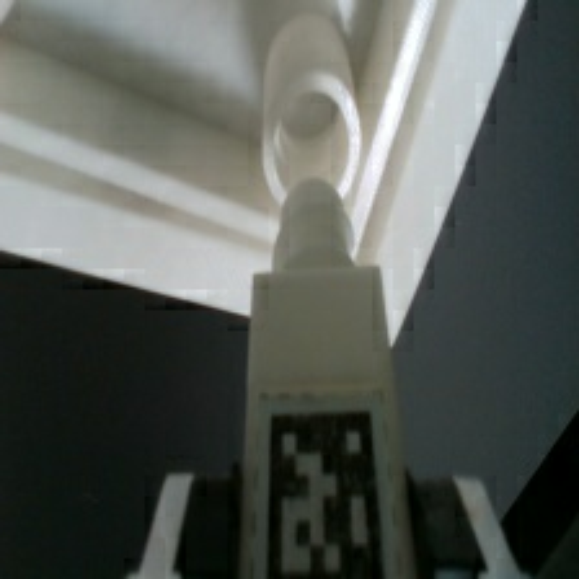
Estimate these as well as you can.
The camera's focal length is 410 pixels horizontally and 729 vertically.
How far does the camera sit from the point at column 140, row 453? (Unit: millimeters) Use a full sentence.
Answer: Seen from the camera, the point at column 140, row 453 lies at a depth of 246 millimeters.
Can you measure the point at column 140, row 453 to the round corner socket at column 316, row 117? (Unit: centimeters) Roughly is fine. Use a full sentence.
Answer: As the crow flies, the point at column 140, row 453 to the round corner socket at column 316, row 117 is 16 centimeters.
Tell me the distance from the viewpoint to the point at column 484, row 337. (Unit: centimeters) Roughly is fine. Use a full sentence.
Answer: The camera sees the point at column 484, row 337 at a depth of 22 centimeters.
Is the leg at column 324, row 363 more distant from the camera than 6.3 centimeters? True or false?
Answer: true
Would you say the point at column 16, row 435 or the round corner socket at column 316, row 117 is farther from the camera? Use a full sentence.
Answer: Comparing how far the point at column 16, row 435 and the round corner socket at column 316, row 117 are from the camera, the farther is the point at column 16, row 435.
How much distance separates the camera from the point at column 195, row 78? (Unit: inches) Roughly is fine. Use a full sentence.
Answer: In this image, the depth of the point at column 195, row 78 is roughly 6 inches.
